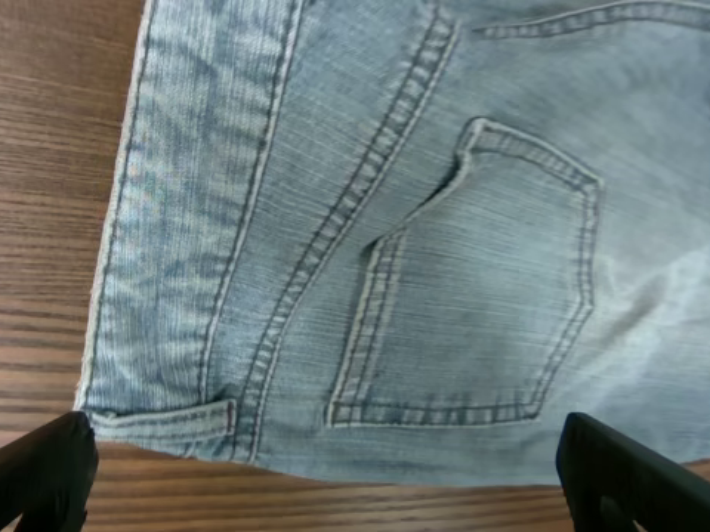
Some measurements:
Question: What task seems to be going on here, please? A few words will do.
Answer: Possibly folding or handling denim clothing

Question: Of the surface at 552,402 and the surface at 321,390, which sits deeper in the scene?
Answer: the surface at 552,402

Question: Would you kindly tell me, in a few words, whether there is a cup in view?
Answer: No, there is no cup.

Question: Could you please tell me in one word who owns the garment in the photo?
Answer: Unknown

Question: whats closer to the camera the surface at 456,380 or the surface at 49,405
Answer: The surface at 49,405, I think.

Question: I'd like the distance from the camera to the waistband at 190,209.
Answer: 0.138 meters, roughly.

